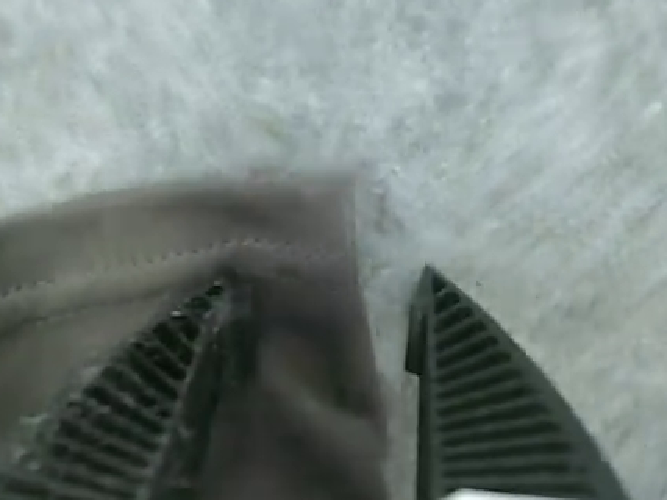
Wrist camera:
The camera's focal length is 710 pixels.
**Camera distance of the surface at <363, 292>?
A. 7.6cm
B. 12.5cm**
B. 12.5cm

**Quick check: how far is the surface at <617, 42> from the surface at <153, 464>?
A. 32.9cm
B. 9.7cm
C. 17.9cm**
B. 9.7cm

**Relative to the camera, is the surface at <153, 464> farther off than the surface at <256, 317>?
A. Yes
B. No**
B. No

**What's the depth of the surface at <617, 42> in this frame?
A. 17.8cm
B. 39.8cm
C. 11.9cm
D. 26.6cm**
C. 11.9cm

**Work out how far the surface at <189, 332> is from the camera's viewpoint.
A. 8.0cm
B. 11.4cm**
B. 11.4cm

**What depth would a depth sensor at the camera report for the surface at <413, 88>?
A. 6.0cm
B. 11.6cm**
B. 11.6cm

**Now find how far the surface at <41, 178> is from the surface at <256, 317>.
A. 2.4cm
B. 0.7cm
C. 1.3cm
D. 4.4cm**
D. 4.4cm

